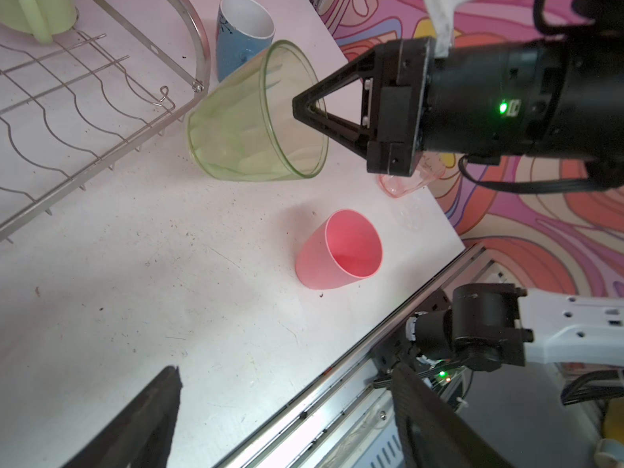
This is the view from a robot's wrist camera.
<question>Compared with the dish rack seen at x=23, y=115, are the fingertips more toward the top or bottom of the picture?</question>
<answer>Bottom</answer>
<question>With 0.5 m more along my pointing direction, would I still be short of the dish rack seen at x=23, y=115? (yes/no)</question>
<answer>No</answer>
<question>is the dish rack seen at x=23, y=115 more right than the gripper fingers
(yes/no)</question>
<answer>No</answer>
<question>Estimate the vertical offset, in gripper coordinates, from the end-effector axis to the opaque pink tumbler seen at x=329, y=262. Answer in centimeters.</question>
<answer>7.0 cm down</answer>
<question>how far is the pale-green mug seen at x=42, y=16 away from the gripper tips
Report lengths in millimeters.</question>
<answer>379 mm</answer>
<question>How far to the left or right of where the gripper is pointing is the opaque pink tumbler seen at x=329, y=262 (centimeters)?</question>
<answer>5.0 cm right</answer>
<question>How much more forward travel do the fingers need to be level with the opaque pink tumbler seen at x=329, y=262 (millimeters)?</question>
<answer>183 mm</answer>
